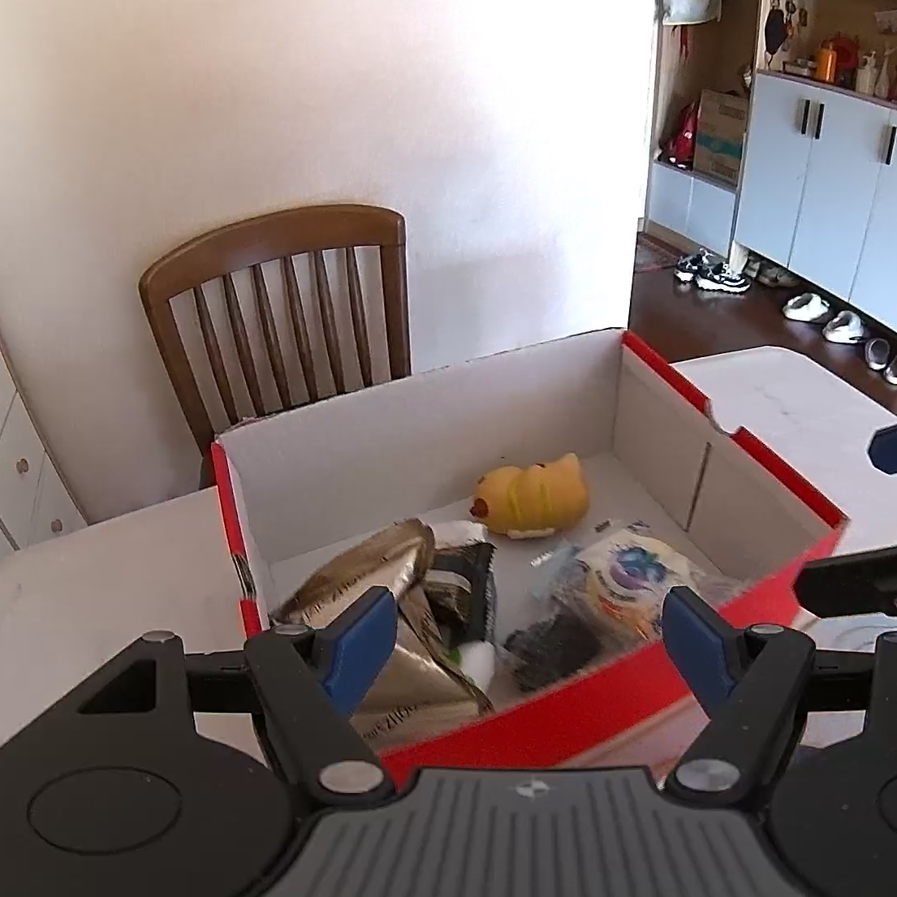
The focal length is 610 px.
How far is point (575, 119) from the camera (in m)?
1.050
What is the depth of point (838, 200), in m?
1.955
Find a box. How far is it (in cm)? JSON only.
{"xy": [748, 602], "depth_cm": 25.3}
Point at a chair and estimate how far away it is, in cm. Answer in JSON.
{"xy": [286, 310], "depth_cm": 99.1}
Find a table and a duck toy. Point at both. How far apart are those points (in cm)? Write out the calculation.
Table: at (50, 602), depth ≈ 33.7 cm
Duck toy: at (537, 493), depth ≈ 38.2 cm
Difference in the image plane ≈ 37.1 cm
Depth difference = 38.2 - 33.7 = 4.5 cm
Straight-line distance = sqrt(difference in the image plane^2 + depth difference^2) = sqrt(37.1^2 + 4.5^2) = 37.4 cm
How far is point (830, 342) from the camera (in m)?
2.215
